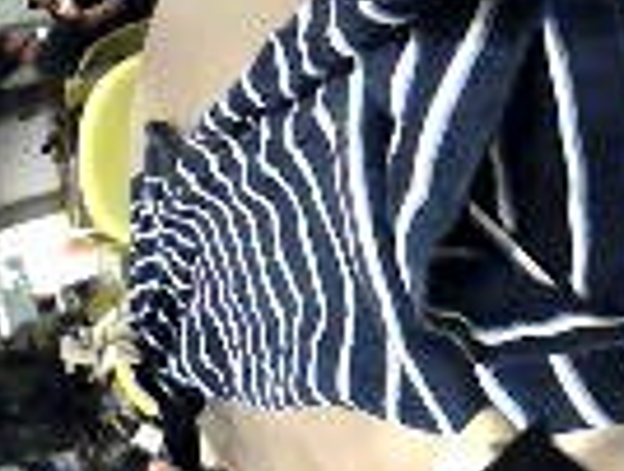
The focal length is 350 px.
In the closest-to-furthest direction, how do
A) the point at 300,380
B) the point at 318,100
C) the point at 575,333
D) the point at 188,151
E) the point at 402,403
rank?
the point at 575,333 < the point at 402,403 < the point at 318,100 < the point at 300,380 < the point at 188,151

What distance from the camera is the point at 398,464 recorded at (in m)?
0.180

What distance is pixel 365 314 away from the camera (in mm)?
172

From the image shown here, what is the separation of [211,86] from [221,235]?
127 mm

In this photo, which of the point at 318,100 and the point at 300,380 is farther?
the point at 300,380

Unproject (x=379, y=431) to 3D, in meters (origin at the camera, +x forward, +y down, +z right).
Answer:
(0.189, 0.117, 0.035)

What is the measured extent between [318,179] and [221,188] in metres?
0.114

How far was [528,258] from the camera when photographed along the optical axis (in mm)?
108

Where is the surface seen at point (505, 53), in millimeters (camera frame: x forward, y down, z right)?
(93, -59, 51)

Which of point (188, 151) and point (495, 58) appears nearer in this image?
point (495, 58)

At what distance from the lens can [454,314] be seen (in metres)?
0.110

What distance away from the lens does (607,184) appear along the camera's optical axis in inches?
3.30

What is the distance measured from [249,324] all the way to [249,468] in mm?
245

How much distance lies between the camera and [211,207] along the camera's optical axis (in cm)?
30.7

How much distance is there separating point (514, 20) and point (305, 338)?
19.3 cm

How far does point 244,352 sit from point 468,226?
248 millimetres

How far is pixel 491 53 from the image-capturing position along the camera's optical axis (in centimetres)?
9.6

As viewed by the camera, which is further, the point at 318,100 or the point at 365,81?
the point at 318,100

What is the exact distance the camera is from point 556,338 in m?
0.081

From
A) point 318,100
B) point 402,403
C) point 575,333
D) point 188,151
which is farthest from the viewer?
point 188,151

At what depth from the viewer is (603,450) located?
0.274 ft

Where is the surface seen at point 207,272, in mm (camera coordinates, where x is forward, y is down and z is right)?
(351, 32, -101)

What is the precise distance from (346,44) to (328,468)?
0.280m
